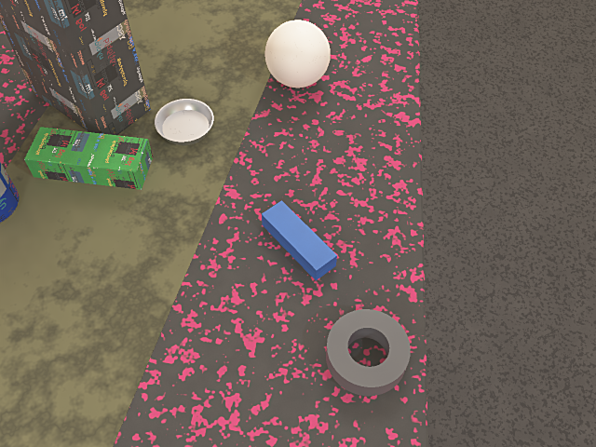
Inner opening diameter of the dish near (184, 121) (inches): 2.2
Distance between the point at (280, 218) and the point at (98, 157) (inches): 7.0
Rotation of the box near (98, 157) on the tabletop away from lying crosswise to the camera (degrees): 8
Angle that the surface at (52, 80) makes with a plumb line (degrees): 0
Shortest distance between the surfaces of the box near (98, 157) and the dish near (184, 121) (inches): 0.7
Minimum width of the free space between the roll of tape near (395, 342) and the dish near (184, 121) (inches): 9.1
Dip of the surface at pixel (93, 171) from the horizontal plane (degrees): 89
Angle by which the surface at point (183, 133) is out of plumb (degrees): 90
